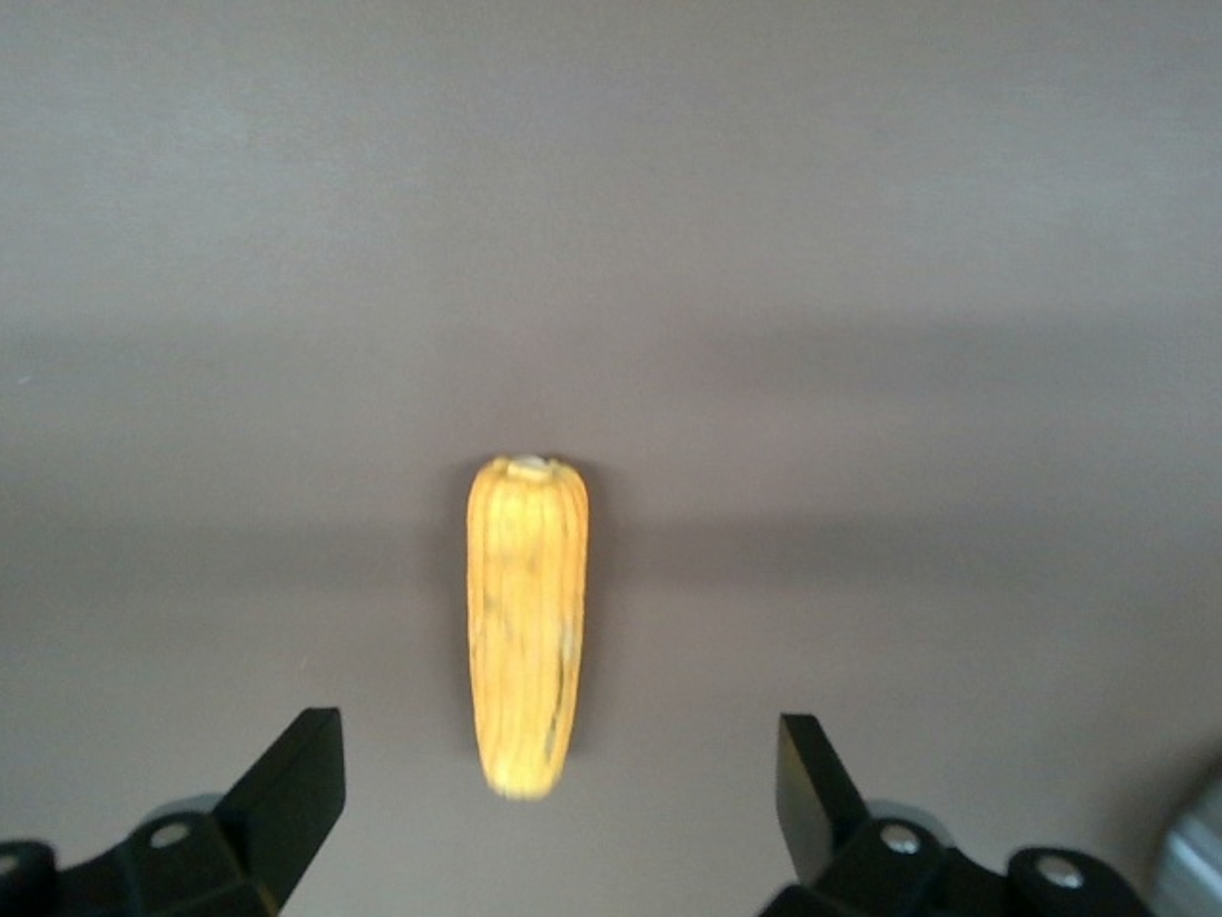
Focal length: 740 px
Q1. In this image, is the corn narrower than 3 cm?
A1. no

